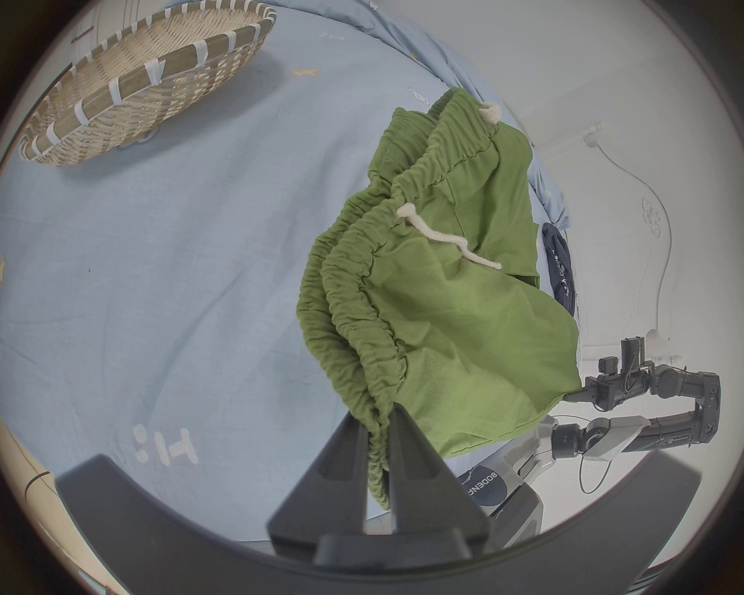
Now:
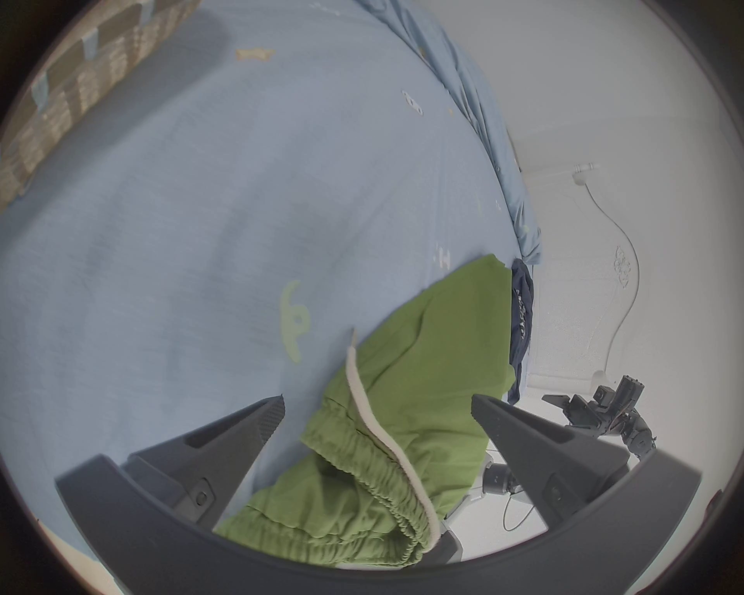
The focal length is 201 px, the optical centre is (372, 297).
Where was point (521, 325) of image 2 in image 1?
[563, 282]
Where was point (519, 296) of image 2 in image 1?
[555, 256]
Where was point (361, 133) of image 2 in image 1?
[389, 119]
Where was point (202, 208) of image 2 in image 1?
[305, 154]
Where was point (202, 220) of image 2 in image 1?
[306, 160]
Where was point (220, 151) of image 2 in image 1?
[308, 127]
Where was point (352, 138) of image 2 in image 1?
[385, 122]
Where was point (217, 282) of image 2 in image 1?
[320, 193]
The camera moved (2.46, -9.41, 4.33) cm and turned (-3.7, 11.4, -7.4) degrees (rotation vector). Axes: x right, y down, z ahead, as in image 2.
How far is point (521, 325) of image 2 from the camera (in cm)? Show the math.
Same point in image 1: (563, 282)
Lens distortion: too large to triangulate
Estimated depth: about 51.4 cm
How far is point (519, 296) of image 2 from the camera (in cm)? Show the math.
Same point in image 1: (555, 256)
Lens distortion: too large to triangulate
Estimated depth: about 53.8 cm
